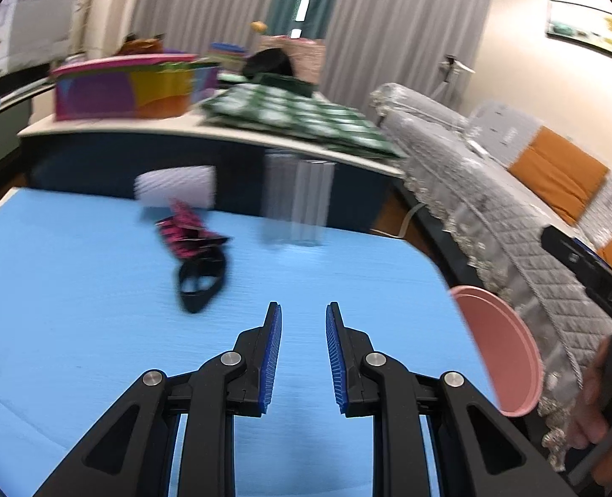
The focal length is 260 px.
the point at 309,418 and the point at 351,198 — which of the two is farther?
the point at 351,198

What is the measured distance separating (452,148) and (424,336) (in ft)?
3.010

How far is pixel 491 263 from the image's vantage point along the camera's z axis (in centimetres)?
63.3

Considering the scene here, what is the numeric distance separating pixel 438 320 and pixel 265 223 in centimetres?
23.1

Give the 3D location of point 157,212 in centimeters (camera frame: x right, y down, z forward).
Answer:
(-18.2, -4.3, 27.9)

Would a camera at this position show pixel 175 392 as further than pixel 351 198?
No

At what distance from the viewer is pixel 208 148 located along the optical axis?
25.9 centimetres

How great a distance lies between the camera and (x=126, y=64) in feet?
0.640

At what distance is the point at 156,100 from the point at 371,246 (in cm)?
34.0

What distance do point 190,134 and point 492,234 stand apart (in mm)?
804

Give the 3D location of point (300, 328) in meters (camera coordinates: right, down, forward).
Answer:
(-0.005, 0.070, 0.219)

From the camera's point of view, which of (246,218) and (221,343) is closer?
(221,343)

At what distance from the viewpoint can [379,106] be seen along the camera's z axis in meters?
1.463

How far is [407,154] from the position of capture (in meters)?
1.177

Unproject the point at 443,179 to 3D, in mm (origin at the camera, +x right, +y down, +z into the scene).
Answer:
(543, -271, 895)

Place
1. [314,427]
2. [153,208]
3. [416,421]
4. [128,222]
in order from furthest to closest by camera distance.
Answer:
1. [153,208]
2. [128,222]
3. [314,427]
4. [416,421]

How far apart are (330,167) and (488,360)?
18.94 inches

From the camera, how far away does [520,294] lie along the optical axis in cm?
51.6

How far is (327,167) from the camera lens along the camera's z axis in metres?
0.282

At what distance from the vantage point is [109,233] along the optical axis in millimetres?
231

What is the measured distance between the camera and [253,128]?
28.7 centimetres

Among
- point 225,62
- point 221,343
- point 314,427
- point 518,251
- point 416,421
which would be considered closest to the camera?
point 416,421

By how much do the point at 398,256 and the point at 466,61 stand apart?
97.10 inches
